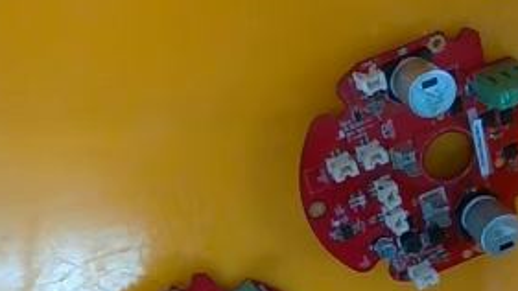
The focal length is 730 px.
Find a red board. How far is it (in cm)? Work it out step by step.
Location: (351, 223)
Endpoints: (327, 249), (477, 99)
Size in pixels = sqrt((477 - 327)**2 + (249 - 99)**2) = 212 px
Real size ~ 7.4 cm
Depth = focal length * real size / size in pixels = 730 * 7.4 / 212 = 25.5 cm
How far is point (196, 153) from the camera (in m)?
0.262
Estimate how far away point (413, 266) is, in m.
0.264
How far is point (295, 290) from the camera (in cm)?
28.3
